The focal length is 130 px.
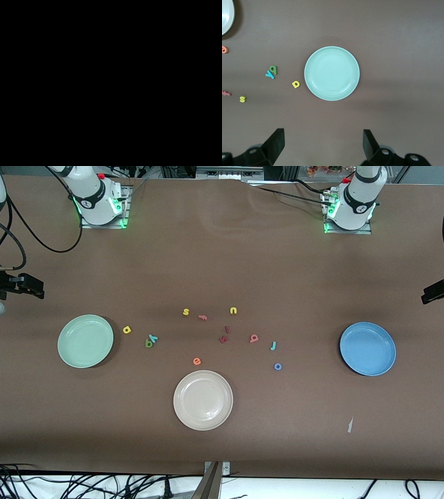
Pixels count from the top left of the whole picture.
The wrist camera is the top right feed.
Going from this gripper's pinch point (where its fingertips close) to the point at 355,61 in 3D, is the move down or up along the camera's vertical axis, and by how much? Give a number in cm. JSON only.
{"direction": "up", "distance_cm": 13.9}

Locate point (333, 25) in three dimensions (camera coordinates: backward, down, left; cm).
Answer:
(-46.8, -20.4, 0.1)

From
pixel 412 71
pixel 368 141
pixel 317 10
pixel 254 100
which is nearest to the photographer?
pixel 368 141

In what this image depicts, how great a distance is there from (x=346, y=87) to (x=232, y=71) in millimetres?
443

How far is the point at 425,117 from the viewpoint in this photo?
21.45 inches

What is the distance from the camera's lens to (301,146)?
58.3cm

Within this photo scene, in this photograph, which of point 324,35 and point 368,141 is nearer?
point 368,141

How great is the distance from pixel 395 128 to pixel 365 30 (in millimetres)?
416

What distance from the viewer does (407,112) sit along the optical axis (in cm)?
54.1

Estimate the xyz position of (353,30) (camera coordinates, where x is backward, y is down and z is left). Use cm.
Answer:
(-47.1, -18.9, -6.7)

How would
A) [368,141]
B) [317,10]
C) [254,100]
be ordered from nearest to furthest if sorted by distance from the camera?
[368,141] < [317,10] < [254,100]

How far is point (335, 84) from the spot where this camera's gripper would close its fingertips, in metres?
0.35

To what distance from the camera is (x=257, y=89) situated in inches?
20.64

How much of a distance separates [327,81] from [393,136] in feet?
1.21

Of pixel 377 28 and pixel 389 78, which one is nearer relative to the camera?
pixel 377 28

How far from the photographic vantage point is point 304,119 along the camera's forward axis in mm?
552

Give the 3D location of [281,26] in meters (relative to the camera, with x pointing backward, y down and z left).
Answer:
(-0.469, -0.202, 0.183)

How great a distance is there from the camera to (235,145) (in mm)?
585

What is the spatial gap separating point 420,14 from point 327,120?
0.52 metres

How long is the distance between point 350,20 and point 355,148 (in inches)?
20.32

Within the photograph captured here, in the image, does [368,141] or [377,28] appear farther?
[377,28]

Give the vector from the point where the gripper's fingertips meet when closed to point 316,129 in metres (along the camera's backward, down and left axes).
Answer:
(-0.399, 0.134, 0.061)

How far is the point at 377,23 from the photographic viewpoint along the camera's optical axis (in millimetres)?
466

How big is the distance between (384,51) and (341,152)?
46.1 cm

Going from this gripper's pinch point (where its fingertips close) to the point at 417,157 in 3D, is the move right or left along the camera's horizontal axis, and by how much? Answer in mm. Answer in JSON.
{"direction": "right", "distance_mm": 70}

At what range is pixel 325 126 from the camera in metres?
0.56

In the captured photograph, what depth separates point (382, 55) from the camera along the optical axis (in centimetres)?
49.0
